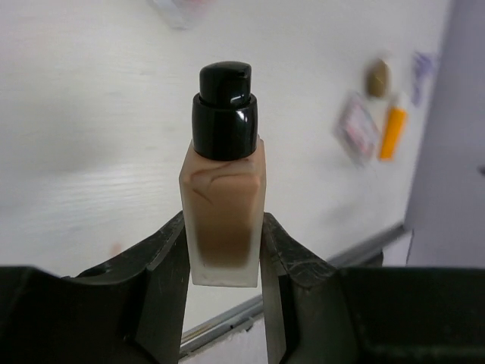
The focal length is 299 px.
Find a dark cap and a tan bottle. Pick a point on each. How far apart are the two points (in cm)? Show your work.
Dark cap: pixel (225, 110), depth ≈ 9.5 cm
Tan bottle: pixel (224, 220), depth ≈ 11.2 cm
Difference in the image plane ≈ 3.7 cm
Depth difference = 11.2 - 9.5 = 1.7 cm
Total distance = sqrt(difference in the image plane^2 + depth difference^2) = sqrt(3.7^2 + 1.7^2) = 4.1 cm
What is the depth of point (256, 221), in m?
0.114
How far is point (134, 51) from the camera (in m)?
0.214
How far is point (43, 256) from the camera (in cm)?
20.0
